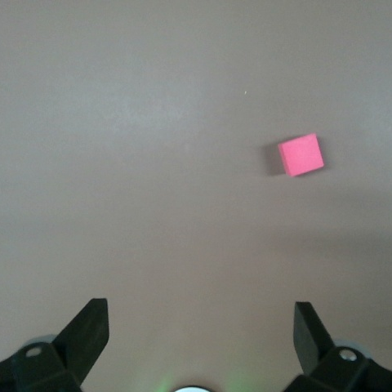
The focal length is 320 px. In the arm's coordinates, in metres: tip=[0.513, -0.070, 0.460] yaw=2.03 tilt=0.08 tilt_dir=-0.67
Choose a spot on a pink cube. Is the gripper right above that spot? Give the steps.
Pink cube: at (300, 155)
Spot straight below the gripper: (234, 201)
Error right in the picture ~ 0.117 m
Error up in the picture ~ 0.087 m
Picture right, in the arm's axes = (cos(yaw), sin(yaw)) = (cos(2.03), sin(2.03)) = (-0.443, 0.896)
Picture up, in the arm's axes = (-sin(yaw), cos(yaw)) = (-0.896, -0.443)
Move = error right * picture right + error up * picture up = 0.117 * (-0.443, 0.896) + 0.087 * (-0.896, -0.443) = (-0.130, 0.066) m
Target = tip + move = (0.513, -0.070) + (-0.130, 0.066) = (0.383, -0.004) m
Distance to move = sqrt((-0.130)**2 + 0.066**2) = 0.146 m
Lined up (within 0.02 m)? 0.146 >= 0.02, so no
